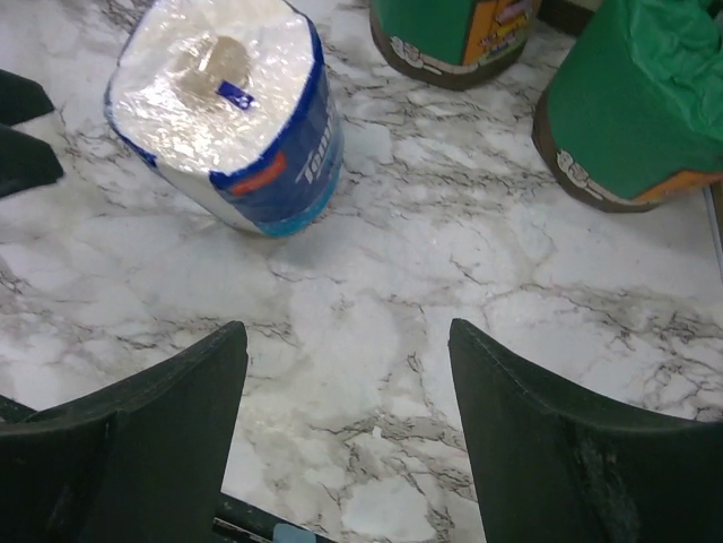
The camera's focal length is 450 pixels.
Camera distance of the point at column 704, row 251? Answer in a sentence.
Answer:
The point at column 704, row 251 sits 29.0 centimetres from the camera.
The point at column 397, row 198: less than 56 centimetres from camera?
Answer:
yes
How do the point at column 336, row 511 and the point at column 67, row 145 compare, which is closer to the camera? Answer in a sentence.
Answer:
Measured from the camera, the closer of the point at column 336, row 511 and the point at column 67, row 145 is the point at column 336, row 511.
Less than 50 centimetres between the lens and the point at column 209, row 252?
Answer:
yes
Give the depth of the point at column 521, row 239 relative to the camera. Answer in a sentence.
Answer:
In this image, the depth of the point at column 521, row 239 is roughly 30.1 centimetres.
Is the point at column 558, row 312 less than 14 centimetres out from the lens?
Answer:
no
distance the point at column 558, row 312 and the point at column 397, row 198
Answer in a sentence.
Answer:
The straight-line distance between the point at column 558, row 312 and the point at column 397, row 198 is 13.3 centimetres.
